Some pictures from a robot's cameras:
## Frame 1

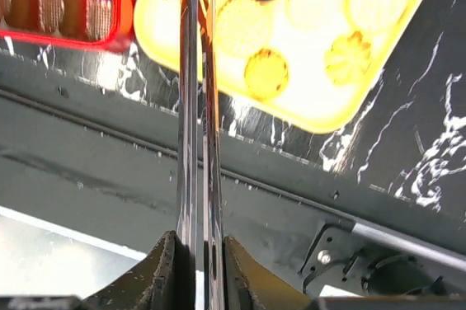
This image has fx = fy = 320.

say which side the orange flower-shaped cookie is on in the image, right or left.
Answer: right
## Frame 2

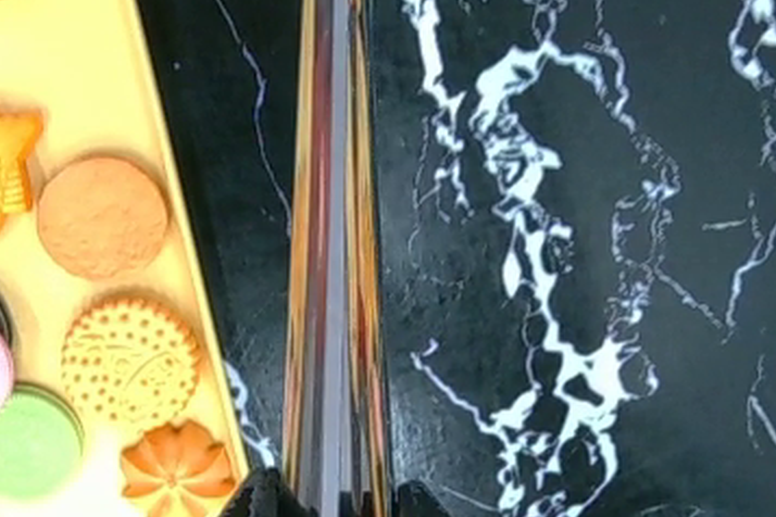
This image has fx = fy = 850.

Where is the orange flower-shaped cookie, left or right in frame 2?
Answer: left
